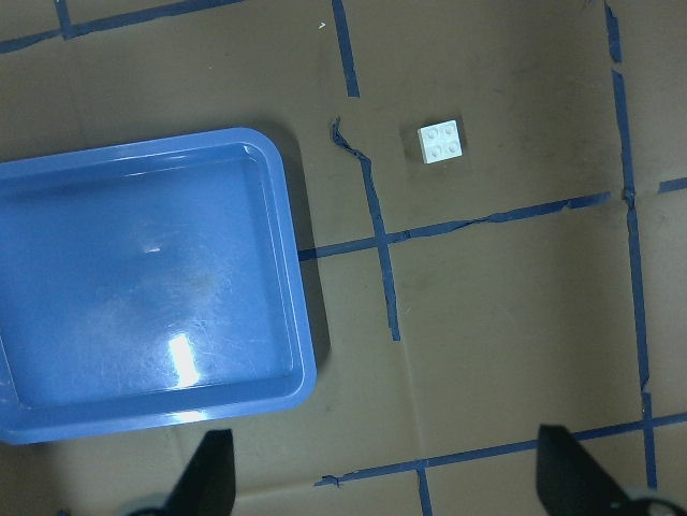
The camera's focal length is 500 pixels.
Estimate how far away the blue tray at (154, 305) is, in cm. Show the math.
Actual span ≈ 26.4 cm
Opposite edges: (121, 145), (161, 425)
Span in pixels = √((161 - 121)² + (425 - 145)²) = 283 px
Distance from the camera = focal length × actual span / span in pixels = 500 × 26.4 / 283 = 46.6 cm
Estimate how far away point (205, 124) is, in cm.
46.0
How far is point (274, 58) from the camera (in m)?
0.45
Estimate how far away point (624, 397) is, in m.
0.51
